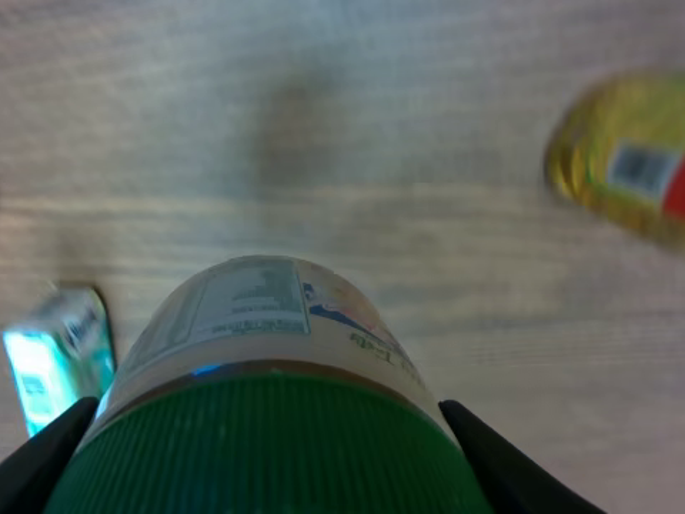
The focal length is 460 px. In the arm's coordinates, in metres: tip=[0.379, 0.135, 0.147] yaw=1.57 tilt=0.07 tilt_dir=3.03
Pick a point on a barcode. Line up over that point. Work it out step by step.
Barcode: pixel (641, 172)
Going straight down, the gripper lands at: (283, 217)
Error right in the picture ≈ 0.131 m
Error up in the picture ≈ 0.035 m
Picture right, in the arm's axes = (cos(yaw), sin(yaw)) = (cos(1.57), sin(1.57)) = (0.001, 1.000)
Picture up, in the arm's axes = (-sin(yaw), cos(yaw)) = (-1.000, 0.001)
Move = error right × picture right + error up × picture up = 0.131 × (0.001, 1.000) + 0.035 × (-1.000, 0.001) = (-0.035, 0.131) m
Goal = tip + move = (0.379, 0.135) + (-0.035, 0.131) = (0.344, 0.266) m
Length of the move = √((-0.035)² + 0.131²) = 0.136 m
Lined up before moving (within 0.02 m)? 0.136 ≥ 0.02, so no
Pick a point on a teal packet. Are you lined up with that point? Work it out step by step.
Teal packet: pixel (57, 341)
Going straight down, the gripper lands at: (283, 217)
Error right in the picture ≈ -0.104 m
Error up in the picture ≈ -0.047 m
Picture right, in the arm's axes = (cos(yaw), sin(yaw)) = (cos(1.57), sin(1.57)) = (0.001, 1.000)
Picture up, in the arm's axes = (-sin(yaw), cos(yaw)) = (-1.000, 0.001)
Move = error right × picture right + error up × picture up = -0.104 × (0.001, 1.000) + (-0.047) × (-1.000, 0.001) = (0.047, -0.104) m
Goal = tip + move = (0.379, 0.135) + (0.047, -0.104) = (0.426, 0.031) m
Length of the move = √(0.047² + (-0.104)²) = 0.114 m
Lined up (within 0.02 m)? 0.114 ≥ 0.02, so no
